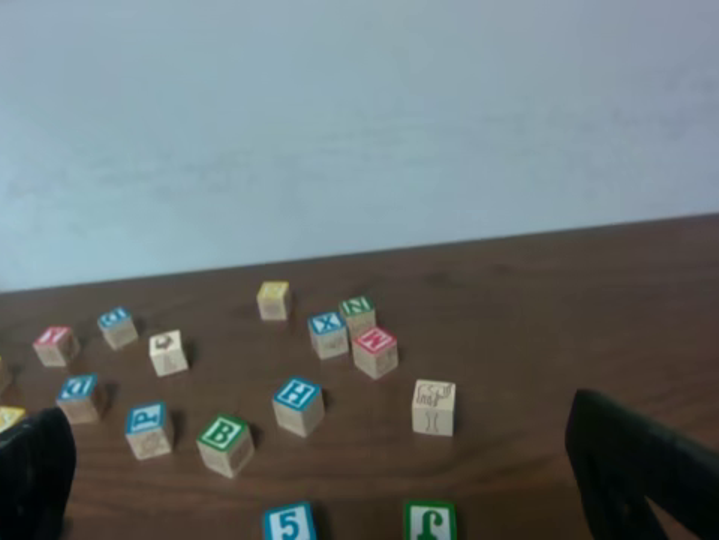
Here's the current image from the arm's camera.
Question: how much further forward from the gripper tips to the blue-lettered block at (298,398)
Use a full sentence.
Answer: The axial distance from the jaws to the blue-lettered block at (298,398) is 23.9 cm.

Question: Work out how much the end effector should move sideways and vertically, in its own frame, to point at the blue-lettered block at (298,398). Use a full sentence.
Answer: The in-plane displacement from the gripper axis to the blue-lettered block at (298,398) amounts to 0.9 cm to the left and 18.6 cm down.

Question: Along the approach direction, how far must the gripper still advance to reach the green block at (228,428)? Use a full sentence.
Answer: The green block at (228,428) lies ahead of the gripper tips, along the gripper axis, by 21.6 cm.

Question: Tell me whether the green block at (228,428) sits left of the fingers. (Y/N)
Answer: Y

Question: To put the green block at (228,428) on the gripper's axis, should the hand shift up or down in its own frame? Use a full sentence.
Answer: In the gripper's frame, the vertical direction toward the green block at (228,428) is down.

